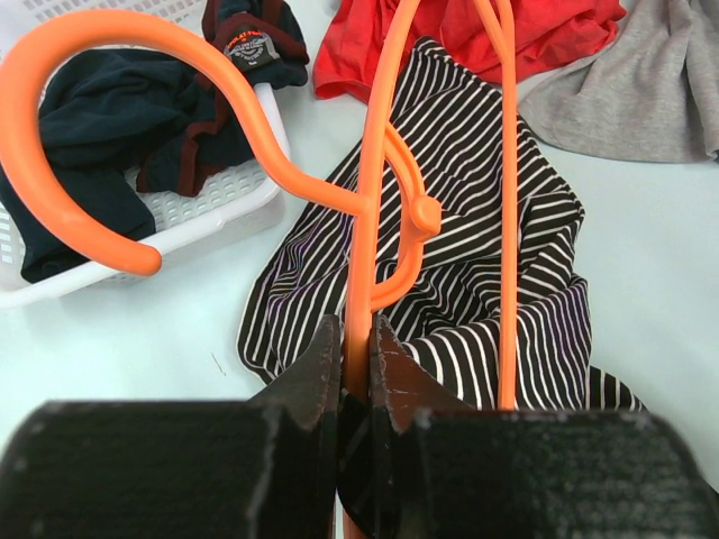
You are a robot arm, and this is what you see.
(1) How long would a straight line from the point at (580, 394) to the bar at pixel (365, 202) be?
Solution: ~20.6 cm
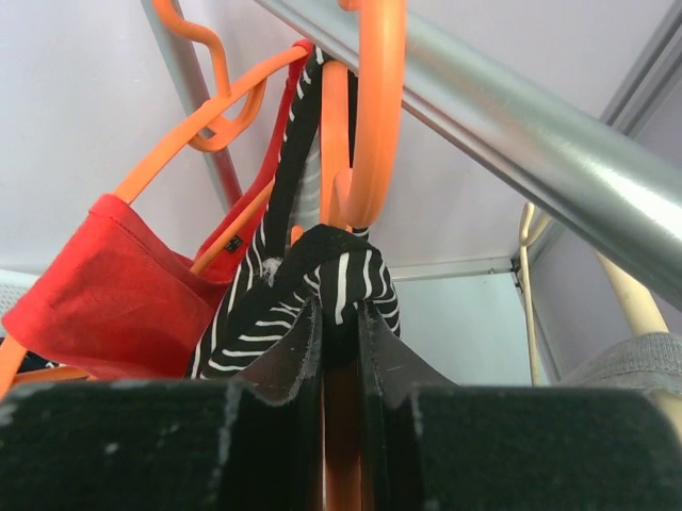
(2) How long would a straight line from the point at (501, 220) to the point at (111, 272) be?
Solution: ~58.9 cm
